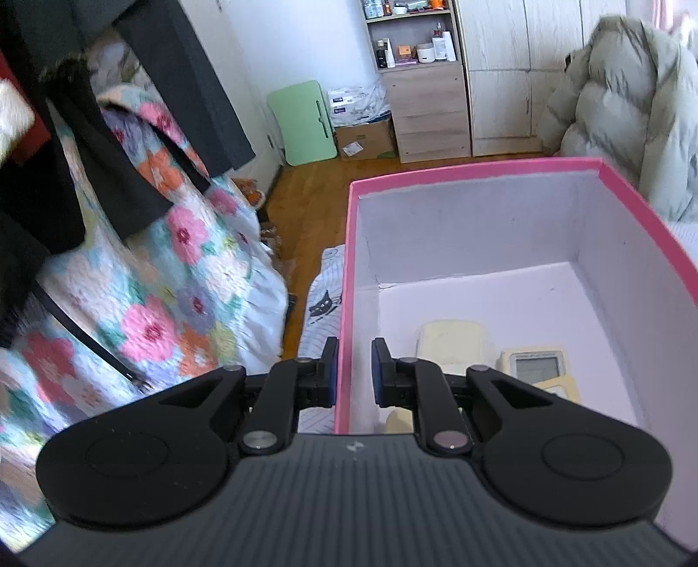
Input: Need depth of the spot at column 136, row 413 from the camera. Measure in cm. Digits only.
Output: 5.8
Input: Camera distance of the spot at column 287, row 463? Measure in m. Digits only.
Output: 0.053
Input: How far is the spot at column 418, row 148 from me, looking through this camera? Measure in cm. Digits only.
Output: 186.7
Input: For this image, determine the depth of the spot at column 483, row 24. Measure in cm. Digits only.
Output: 124.1
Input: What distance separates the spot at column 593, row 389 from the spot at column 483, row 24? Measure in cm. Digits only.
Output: 180.8
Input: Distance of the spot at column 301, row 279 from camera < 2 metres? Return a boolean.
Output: true
